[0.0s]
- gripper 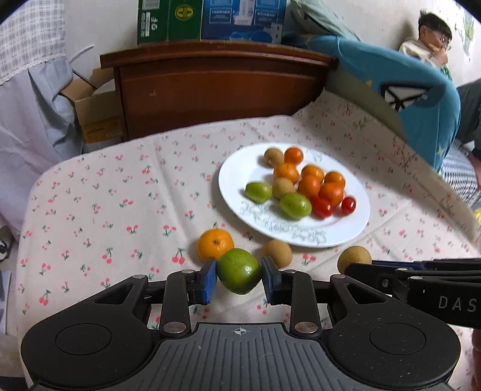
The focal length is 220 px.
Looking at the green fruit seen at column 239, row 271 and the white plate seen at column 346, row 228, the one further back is the white plate.
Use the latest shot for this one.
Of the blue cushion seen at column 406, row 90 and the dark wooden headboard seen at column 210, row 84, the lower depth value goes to the blue cushion.
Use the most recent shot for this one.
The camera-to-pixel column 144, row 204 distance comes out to 25.2 centimetres.
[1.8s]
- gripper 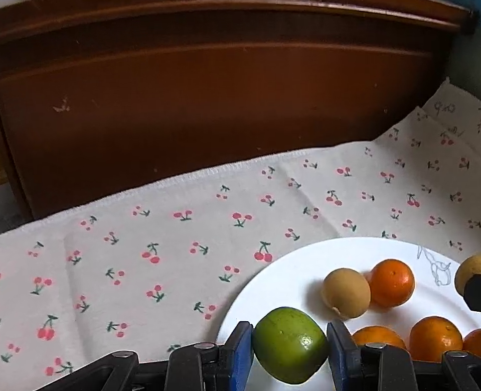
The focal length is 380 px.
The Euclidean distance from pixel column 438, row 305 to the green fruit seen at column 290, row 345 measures 14.2 centimetres.
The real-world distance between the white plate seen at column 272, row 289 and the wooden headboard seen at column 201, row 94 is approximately 18.2 centimetres.
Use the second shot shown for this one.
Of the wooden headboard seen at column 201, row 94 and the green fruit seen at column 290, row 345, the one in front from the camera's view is the green fruit.
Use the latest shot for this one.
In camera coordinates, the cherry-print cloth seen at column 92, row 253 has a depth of 24.7 centimetres.
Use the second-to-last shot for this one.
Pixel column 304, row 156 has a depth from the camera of 34.5 centimetres.
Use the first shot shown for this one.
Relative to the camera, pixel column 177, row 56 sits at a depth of 31.6 centimetres.
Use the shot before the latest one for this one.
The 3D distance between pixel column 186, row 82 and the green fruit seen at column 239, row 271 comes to 37.7 centimetres.
